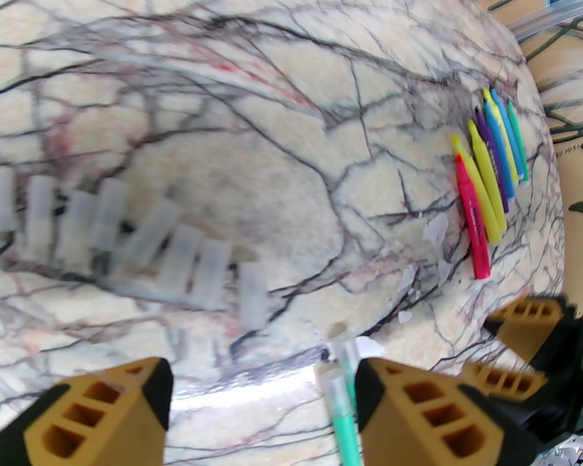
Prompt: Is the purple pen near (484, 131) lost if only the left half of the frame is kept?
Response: Yes

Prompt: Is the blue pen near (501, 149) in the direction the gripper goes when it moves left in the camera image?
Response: No

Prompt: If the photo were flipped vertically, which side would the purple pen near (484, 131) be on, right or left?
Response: Right

